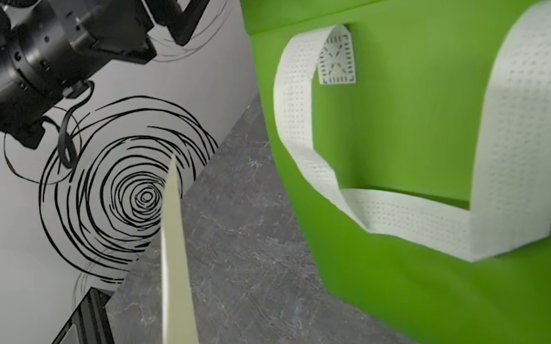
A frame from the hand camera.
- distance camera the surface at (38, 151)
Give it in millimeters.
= 616
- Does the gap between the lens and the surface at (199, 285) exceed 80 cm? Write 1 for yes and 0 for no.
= 0
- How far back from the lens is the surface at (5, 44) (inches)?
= 10.5
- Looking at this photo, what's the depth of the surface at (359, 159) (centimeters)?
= 25.9
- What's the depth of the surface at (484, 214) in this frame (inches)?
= 7.9
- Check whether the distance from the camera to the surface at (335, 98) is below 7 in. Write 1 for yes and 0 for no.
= 0
